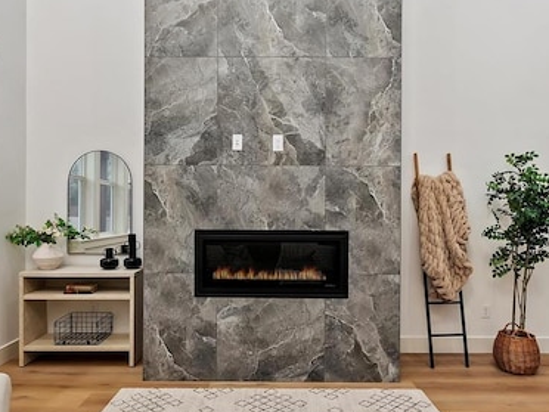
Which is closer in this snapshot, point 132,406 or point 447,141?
point 132,406

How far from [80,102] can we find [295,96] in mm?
1846

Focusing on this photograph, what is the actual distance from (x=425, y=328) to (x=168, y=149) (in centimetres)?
246

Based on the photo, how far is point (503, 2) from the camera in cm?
405

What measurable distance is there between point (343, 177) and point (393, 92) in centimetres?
69

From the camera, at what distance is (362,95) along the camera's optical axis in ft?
11.3

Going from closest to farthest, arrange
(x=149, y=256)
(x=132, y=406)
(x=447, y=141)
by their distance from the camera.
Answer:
1. (x=132, y=406)
2. (x=149, y=256)
3. (x=447, y=141)

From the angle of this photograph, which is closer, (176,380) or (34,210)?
(176,380)

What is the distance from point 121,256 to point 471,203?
2871 mm

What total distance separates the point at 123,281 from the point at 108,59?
1.82 m

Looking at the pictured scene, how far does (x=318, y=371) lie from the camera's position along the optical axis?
3.41 meters

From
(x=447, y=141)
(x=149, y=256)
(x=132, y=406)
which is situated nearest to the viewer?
(x=132, y=406)

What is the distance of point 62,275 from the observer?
11.9ft

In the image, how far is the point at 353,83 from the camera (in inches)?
136

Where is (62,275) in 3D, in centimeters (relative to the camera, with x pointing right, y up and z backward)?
(-157, -51, -363)

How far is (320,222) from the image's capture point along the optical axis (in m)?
3.45

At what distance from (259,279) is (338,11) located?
6.44ft

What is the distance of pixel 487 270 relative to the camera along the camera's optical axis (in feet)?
13.3

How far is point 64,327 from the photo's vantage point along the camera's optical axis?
3.91m

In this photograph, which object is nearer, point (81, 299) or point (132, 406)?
point (132, 406)

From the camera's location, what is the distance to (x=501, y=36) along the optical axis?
4.05 m

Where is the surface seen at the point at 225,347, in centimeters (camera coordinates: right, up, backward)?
(-34, -98, -341)

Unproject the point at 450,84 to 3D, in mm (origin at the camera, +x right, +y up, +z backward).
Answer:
(1424, 979, -4040)
